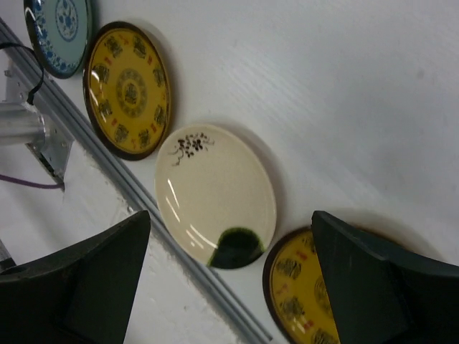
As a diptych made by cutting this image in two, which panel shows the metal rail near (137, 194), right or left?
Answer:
Left.
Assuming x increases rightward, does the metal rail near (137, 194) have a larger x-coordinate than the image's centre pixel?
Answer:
No.
